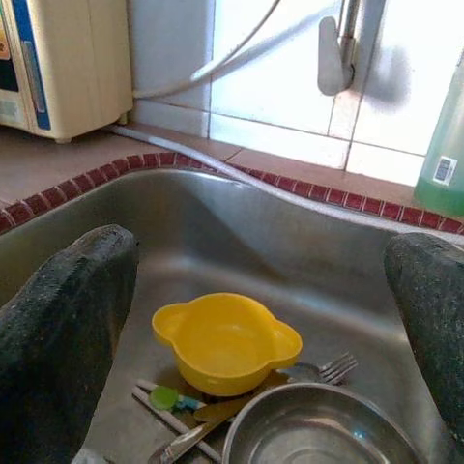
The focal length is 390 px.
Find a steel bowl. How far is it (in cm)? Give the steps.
Location: (317, 429)
Edge pixels: (233, 422), (391, 422)
Span in pixels = 391 − 233 = 158 px
Real span ≈ 13.7 cm
Distance from the camera = focal length × real span ÷ span in pixels = 390 × 13.7 ÷ 158 = 33.8 cm
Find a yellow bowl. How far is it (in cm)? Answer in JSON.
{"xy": [225, 340], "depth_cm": 39.9}
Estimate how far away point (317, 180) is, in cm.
44.7
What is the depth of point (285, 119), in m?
0.48
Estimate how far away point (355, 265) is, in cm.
42.0
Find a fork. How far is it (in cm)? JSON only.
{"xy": [322, 367], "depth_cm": 40.6}
